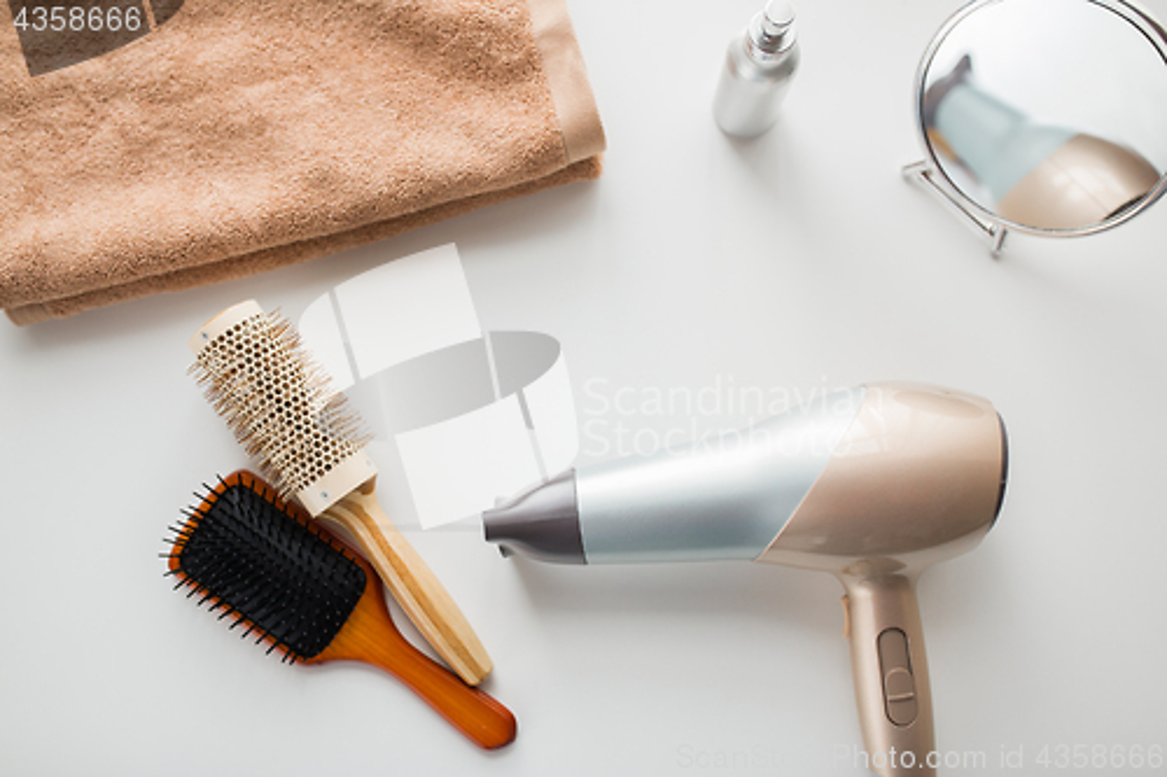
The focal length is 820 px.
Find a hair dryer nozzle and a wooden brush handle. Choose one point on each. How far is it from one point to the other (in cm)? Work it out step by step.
Hair dryer nozzle: at (540, 523), depth ≈ 42.0 cm
Wooden brush handle: at (414, 584), depth ≈ 44.4 cm
Difference across the image ≈ 7.9 cm
Depth difference = 44.4 - 42.0 = 2.4 cm
Distance = √(difference across the image² + depth difference²) = √(7.9² + 2.4²) = 8.3 cm
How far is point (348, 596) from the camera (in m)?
0.446
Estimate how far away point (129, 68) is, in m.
0.456
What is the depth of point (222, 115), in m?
0.458
